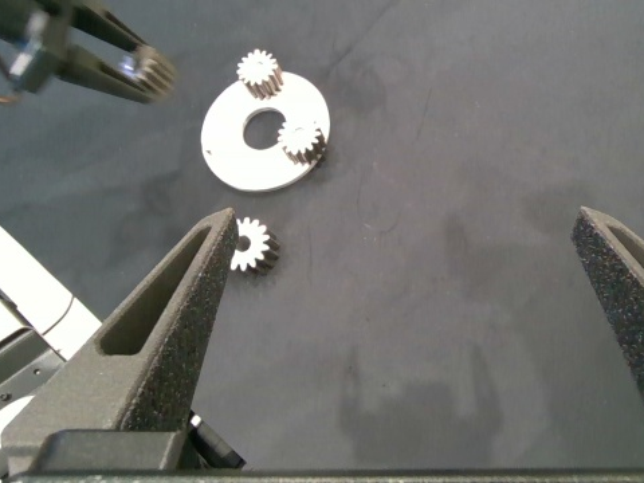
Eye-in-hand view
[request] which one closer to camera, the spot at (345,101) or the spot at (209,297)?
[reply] The nearer one is the spot at (209,297).
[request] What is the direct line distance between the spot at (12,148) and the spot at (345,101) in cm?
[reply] About 39.7 cm apart.
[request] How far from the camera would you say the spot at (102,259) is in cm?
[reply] Roughly 47.3 cm from the viewpoint.
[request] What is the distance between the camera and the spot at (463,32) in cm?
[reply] The spot at (463,32) sits about 45.1 cm away.
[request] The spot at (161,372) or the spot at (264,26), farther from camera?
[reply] The spot at (264,26) is farther.
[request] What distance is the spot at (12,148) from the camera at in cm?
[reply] The camera is 54.6 cm from the spot at (12,148).
